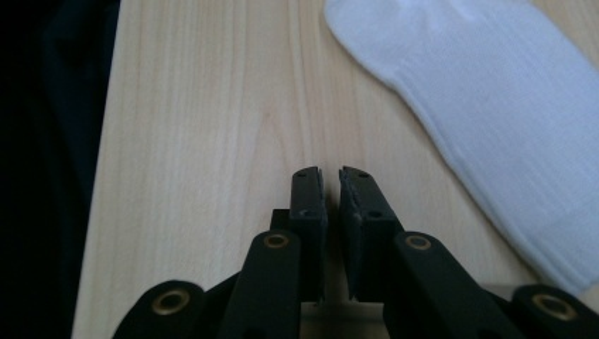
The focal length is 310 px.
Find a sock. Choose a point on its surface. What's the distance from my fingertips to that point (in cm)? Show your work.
Where the fingertips would meet: at (323, 187), depth ≈ 11.2 cm
Sock: at (495, 91), depth ≈ 10.1 cm
Ahead = object depth − fingertip depth = 10.1 − 11.2 = -1.1 cm
Right of the fingertips ≈ 5.6 cm
Down from the fingertips ≈ -3.3 cm
Total distance = √(ahead² + right² + down²) = √((-1.1)² + 5.6² + (-3.3)²) = 6.6 cm
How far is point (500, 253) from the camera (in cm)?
8.9
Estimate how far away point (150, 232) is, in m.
0.112
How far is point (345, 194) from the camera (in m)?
0.085
